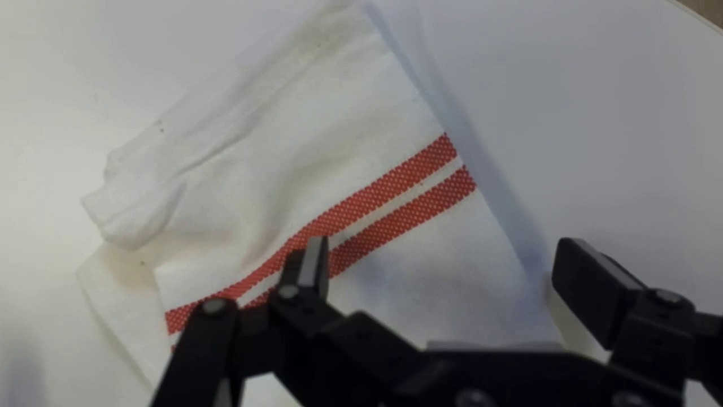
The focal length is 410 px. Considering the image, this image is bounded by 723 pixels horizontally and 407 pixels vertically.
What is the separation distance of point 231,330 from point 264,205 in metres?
0.083

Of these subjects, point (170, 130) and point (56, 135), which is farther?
point (56, 135)

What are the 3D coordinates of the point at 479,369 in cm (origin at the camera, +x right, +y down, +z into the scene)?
(2.5, 3.6, 9.0)

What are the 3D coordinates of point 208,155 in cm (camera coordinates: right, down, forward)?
(-6.5, -2.1, 17.6)

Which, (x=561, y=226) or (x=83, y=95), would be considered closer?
(x=561, y=226)

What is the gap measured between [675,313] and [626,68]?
3.79 inches

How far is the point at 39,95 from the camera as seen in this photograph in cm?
21.5

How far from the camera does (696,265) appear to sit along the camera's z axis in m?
0.158

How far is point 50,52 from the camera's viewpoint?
0.697 feet

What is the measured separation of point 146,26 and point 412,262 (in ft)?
0.555

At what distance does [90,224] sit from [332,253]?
13.6cm

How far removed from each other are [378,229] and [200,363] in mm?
93

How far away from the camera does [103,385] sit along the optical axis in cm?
21.8

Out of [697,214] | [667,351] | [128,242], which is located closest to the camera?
[667,351]

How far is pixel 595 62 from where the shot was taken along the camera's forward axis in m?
0.161

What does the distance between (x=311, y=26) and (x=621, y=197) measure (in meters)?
0.140

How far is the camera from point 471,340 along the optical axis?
0.166m

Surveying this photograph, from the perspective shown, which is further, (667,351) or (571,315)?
(571,315)

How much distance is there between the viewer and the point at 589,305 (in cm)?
13.8

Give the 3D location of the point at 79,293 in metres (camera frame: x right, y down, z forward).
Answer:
(-0.148, 0.047, 0.217)

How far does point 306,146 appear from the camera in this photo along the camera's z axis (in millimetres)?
170

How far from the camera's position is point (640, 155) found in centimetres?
16.0

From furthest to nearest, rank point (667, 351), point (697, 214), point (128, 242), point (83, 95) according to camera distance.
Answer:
1. point (83, 95)
2. point (128, 242)
3. point (697, 214)
4. point (667, 351)
